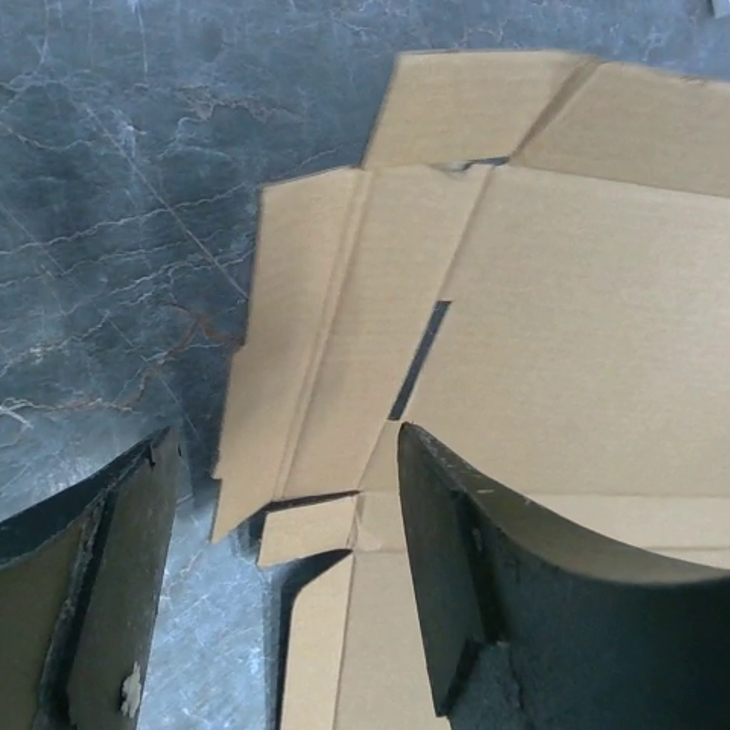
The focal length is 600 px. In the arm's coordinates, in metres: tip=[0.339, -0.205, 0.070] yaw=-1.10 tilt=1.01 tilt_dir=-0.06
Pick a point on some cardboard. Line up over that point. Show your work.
Cardboard: at (534, 280)
Spot straight below the gripper: (233, 432)
Gap right in the picture ~ 0.066 m
Gap up in the picture ~ 0.043 m
Picture right, in the arm's axes = (cos(yaw), sin(yaw)) = (cos(-1.10), sin(-1.10)) = (0.454, -0.891)
Picture up, in the arm's axes = (-sin(yaw), cos(yaw)) = (0.891, 0.454)
Move = gap right * picture right + gap up * picture up = 0.066 * (0.454, -0.891) + 0.043 * (0.891, 0.454) = (0.068, -0.039) m
Target = tip + move = (0.339, -0.205) + (0.068, -0.039) = (0.407, -0.244) m
Distance to move = sqrt(0.068**2 + (-0.039)**2) = 0.078 m
Lined up before the move (within 0.02 m)? 0.078 >= 0.02, so no
